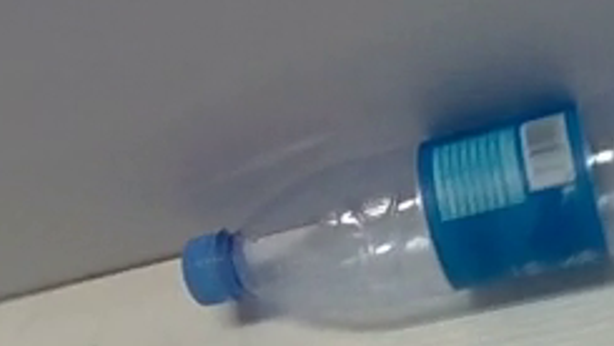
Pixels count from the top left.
(1) Measure the blue label @ x=507, y=191 to the blue-capped bottle @ x=607, y=184, straight line. Use cm. Digits only.
Solution: 3.5
(2) Find the true width of the blue label @ x=507, y=191. Use cm. Digits only.
Solution: 6.0
